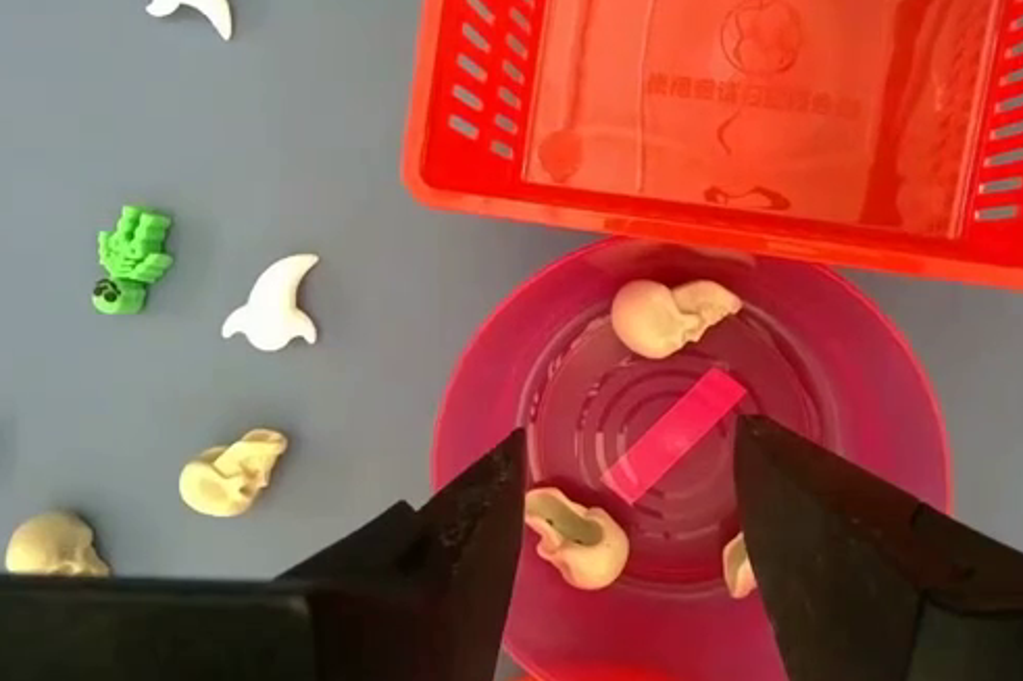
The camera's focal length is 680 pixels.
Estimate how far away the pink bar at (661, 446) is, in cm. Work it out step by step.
True size ≈ 4.8 cm
Opposite edges: (615, 491), (732, 379)
Apparent size = √((732 - 615)² + (491 - 379)²) = 162 px
Depth = focal length · true size / apparent size = 680 · 4.8 / 162 = 20.1 cm
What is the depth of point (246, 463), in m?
0.202
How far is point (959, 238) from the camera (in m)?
0.180
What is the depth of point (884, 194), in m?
0.185
